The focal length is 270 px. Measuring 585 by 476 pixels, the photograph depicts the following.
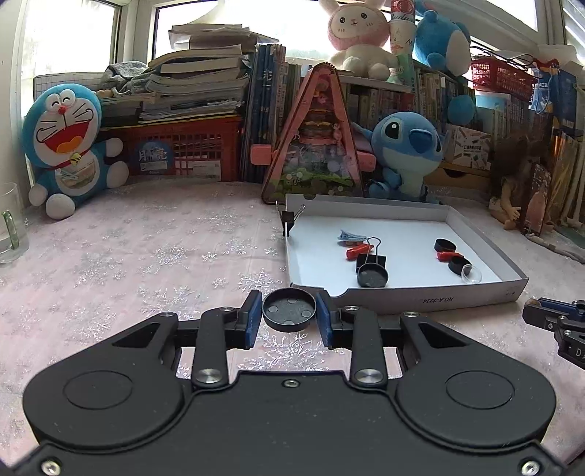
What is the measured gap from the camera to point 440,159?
0.460 metres

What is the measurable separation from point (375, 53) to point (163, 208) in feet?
1.869

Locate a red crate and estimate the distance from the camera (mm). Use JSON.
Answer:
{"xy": [183, 152], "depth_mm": 516}

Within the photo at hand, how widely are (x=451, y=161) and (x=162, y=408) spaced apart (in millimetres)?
693

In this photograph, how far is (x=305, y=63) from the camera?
60.6cm

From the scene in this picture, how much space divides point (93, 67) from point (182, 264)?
640mm

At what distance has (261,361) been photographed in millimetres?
190

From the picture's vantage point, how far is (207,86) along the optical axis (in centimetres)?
44.7

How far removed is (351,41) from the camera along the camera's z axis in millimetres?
536

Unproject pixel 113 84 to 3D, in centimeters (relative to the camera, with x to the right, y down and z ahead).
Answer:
(-40.0, -33.0, 45.1)

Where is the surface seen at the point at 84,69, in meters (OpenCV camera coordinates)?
(-0.517, -0.406, 0.442)

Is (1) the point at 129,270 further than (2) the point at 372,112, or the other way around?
(2) the point at 372,112

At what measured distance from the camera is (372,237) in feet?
1.233

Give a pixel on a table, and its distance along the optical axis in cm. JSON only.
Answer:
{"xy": [146, 263], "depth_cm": 28.3}

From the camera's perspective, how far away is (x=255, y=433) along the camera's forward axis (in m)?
0.043

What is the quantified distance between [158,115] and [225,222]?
0.277m

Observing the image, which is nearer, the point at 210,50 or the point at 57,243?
the point at 57,243

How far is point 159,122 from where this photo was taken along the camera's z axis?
0.466 m

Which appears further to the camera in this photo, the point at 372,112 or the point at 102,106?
the point at 372,112
